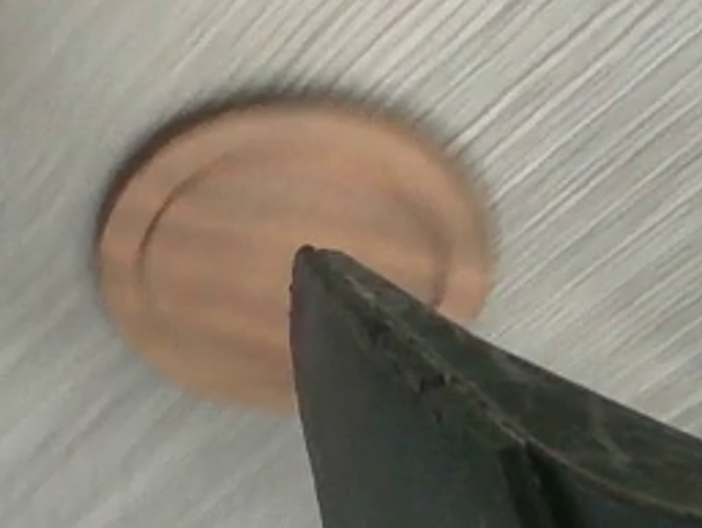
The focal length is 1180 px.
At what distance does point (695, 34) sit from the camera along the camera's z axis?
259 mm

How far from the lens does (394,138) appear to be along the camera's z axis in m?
0.262

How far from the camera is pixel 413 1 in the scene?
0.814 ft

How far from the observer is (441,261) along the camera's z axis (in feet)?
0.930

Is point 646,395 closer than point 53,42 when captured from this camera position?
No

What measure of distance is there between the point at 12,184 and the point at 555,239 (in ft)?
0.409

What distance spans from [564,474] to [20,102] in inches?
7.78

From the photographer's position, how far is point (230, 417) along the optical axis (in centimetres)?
31.8

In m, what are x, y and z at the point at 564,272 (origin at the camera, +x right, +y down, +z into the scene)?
(0.047, 0.001, 0.296)

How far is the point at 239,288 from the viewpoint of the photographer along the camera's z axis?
28.5 centimetres

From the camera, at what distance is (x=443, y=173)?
0.269 m

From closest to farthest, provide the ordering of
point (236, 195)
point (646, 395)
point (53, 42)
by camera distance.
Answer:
point (53, 42)
point (236, 195)
point (646, 395)

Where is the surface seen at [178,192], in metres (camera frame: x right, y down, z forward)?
(-0.039, -0.016, 0.266)

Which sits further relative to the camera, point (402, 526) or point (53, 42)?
point (53, 42)

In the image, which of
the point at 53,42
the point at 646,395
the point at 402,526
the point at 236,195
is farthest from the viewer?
the point at 646,395

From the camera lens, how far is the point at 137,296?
0.283 metres

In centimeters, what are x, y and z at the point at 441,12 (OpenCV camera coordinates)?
(1.8, -5.2, 25.1)

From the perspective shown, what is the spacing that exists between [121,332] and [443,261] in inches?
3.16

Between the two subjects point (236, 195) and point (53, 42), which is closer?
point (53, 42)

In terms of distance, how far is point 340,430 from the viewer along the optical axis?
0.428 feet

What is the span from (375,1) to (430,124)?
3.3 cm

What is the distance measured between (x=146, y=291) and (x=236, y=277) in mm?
22

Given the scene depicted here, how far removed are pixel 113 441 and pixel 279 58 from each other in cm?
12.4
